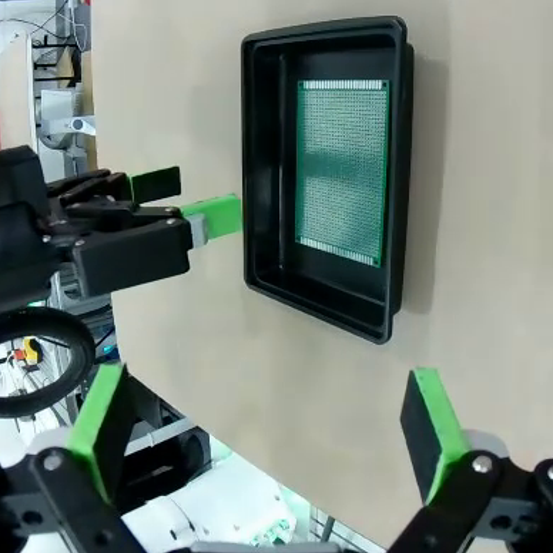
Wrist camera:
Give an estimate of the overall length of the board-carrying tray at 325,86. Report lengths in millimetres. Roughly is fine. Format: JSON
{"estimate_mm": 189}

